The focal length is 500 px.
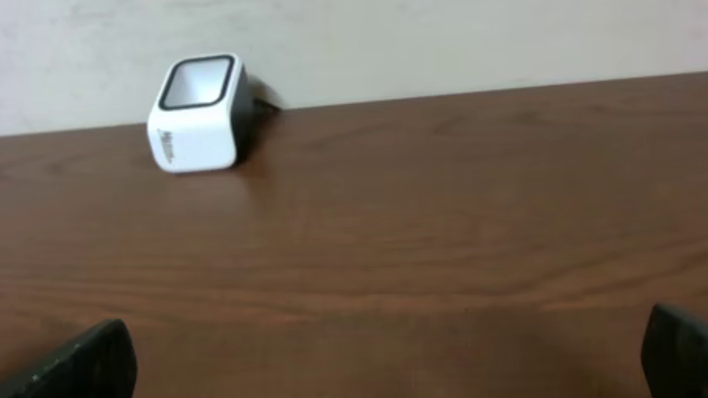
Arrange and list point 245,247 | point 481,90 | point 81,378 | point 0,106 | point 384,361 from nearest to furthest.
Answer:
1. point 81,378
2. point 384,361
3. point 245,247
4. point 481,90
5. point 0,106

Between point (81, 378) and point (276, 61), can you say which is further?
point (276, 61)

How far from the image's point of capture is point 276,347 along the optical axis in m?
0.317

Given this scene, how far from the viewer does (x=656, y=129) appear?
444 mm

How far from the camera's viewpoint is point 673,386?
3.34 inches

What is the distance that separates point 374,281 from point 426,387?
91 millimetres

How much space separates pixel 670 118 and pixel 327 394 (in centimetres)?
40.1

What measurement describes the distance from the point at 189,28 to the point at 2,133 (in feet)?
1.067

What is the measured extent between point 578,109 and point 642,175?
0.128 metres

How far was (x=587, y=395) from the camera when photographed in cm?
25.5

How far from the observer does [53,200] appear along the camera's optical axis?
51.9 cm

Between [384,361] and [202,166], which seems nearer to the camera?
[384,361]

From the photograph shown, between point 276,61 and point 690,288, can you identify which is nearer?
point 690,288

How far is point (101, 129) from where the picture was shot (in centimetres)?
65.6

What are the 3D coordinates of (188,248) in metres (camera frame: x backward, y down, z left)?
(-0.415, 0.040, 0.133)

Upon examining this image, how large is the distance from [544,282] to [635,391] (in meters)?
0.084

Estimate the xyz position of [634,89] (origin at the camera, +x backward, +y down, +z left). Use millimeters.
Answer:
(-512, -117, -298)

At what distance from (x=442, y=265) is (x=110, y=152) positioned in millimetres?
431

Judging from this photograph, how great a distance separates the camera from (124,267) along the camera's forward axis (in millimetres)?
410

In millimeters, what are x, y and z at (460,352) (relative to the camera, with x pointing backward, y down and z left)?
(-290, 88, -62)

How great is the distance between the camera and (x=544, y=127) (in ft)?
1.566

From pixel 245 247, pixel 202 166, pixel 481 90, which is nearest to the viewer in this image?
pixel 245 247

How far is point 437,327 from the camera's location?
1.008 feet
